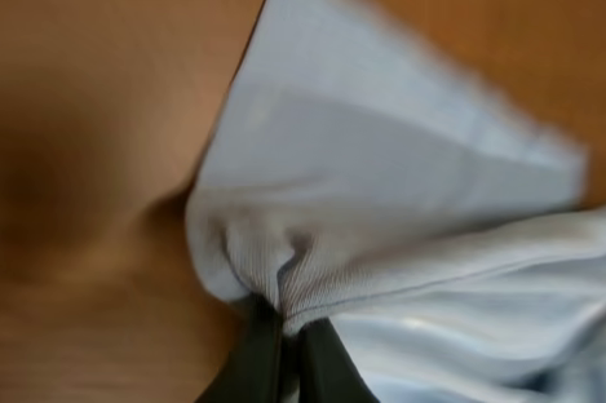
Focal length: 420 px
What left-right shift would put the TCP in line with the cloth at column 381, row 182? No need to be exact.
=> 38 mm right
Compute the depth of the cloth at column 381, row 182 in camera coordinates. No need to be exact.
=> ~177 mm
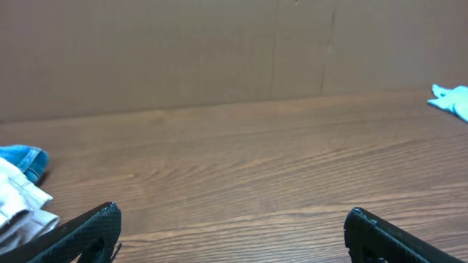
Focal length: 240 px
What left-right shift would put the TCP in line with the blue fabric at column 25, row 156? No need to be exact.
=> 309 mm left
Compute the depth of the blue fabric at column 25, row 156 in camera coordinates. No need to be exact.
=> ~347 mm
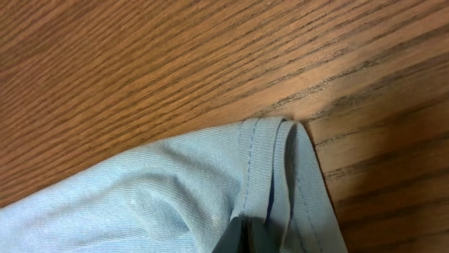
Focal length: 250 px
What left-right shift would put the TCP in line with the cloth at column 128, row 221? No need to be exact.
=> 58 mm left
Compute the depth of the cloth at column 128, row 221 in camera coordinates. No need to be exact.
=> ~123 mm
